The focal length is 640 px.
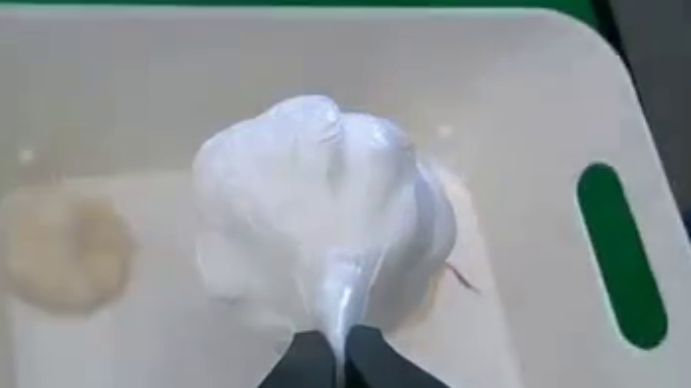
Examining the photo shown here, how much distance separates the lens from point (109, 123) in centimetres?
18.1

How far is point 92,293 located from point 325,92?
0.097 meters

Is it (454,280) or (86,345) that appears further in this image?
(454,280)

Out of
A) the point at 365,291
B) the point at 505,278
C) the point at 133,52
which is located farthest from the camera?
the point at 505,278

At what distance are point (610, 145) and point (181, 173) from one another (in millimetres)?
134

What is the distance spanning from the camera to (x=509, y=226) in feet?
0.749

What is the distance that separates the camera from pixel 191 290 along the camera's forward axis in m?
0.209

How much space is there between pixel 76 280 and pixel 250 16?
0.101 m

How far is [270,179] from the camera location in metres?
0.126

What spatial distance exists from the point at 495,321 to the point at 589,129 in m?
0.072

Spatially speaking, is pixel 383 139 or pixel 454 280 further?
pixel 454 280

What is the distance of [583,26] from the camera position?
0.655 feet

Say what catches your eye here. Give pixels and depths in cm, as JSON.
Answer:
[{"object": "white garlic bulb", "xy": [321, 202], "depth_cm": 12.3}]

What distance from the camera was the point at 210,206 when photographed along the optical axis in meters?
0.132

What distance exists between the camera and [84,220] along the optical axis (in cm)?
20.3

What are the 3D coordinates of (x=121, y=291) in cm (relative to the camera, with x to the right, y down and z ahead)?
(-7.3, 3.2, 20.0)

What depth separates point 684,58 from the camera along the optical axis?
1.529 metres

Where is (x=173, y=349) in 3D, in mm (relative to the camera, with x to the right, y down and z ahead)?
(-56, 50, 199)
